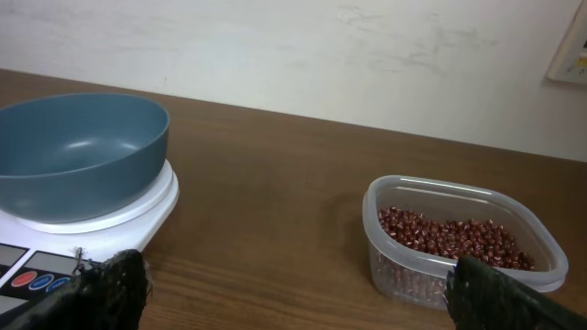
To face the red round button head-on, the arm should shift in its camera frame down.
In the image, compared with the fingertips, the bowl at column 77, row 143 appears higher.
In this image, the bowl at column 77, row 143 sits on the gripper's left.
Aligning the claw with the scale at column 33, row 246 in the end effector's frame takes 0.23 m left and 0.11 m down.
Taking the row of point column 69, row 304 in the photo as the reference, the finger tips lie above it.
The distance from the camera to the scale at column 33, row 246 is 0.27 m.
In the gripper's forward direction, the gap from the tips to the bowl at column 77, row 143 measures 0.26 m.
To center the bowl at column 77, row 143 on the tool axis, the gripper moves 0.25 m left and 0.07 m down.
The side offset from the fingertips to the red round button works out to 0.22 m left.
